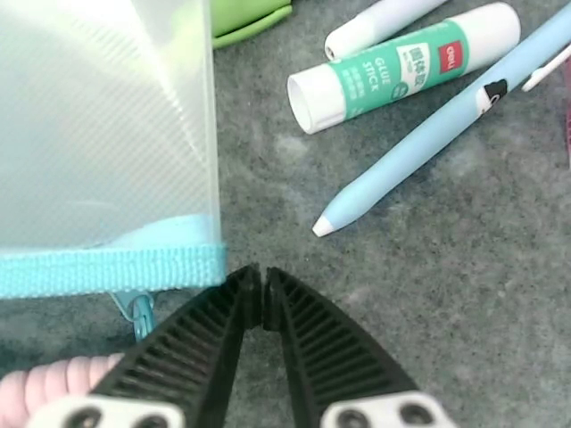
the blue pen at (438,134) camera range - 15 centimeters
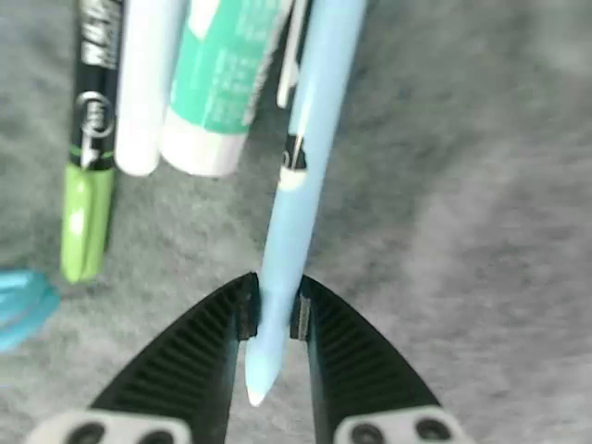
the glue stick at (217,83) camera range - 9 centimeters
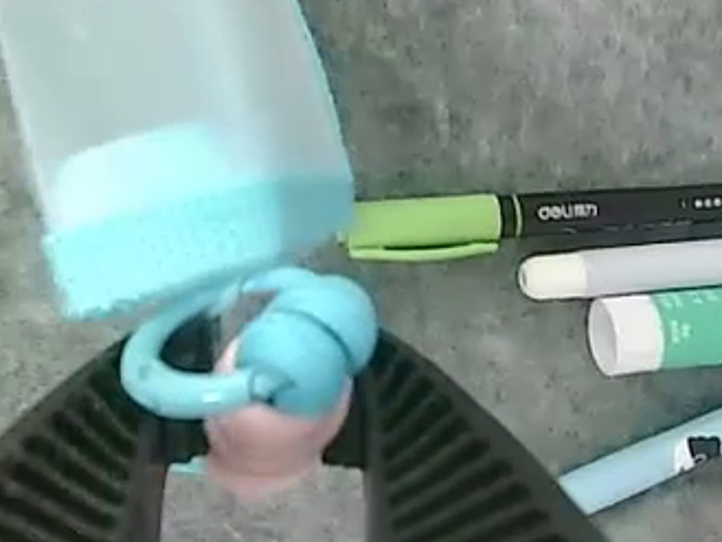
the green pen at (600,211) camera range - 26 centimeters
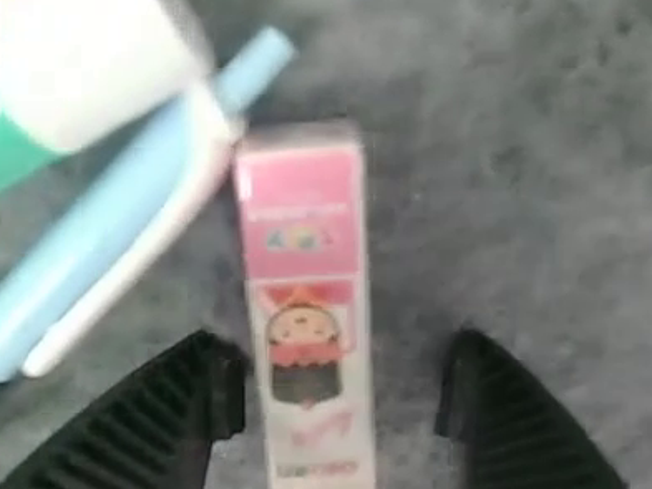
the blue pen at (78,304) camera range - 11 centimeters
